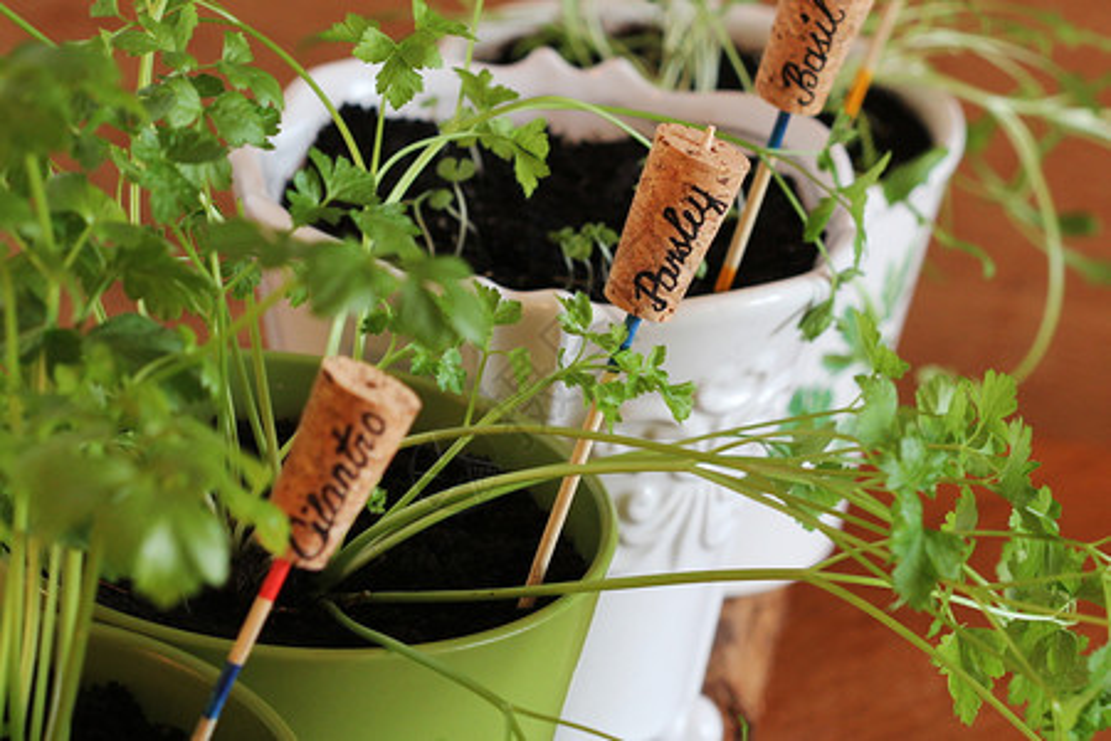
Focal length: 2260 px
Query: What's the depth of the cork plant marker at (657, 263) in this frame?
Result: 54.2 cm
Query: Can you tell me whether the point at (806, 92) or the point at (1033, 559) is closer to the camera?
Result: the point at (1033, 559)
Query: What is the depth value of the point at (243, 547)?
Result: 57.1 cm
